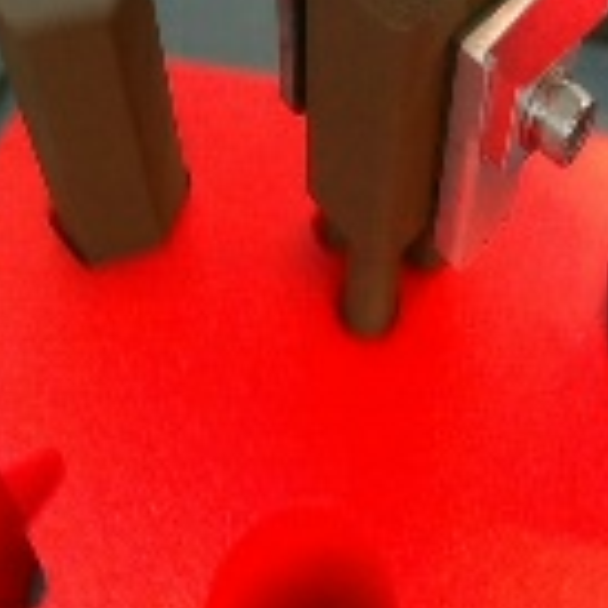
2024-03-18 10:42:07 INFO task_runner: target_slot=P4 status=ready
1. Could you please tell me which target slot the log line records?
The target slot recorded is P4.
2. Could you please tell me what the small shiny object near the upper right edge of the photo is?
It is a metal bolt.
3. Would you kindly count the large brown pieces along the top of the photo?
There are two large brown pieces.
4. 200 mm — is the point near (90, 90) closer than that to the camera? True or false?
True.
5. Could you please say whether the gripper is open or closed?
Closed around a piece
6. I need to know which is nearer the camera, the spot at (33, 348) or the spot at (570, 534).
It's the spot at (570, 534).
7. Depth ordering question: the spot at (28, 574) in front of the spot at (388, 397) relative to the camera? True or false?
False.
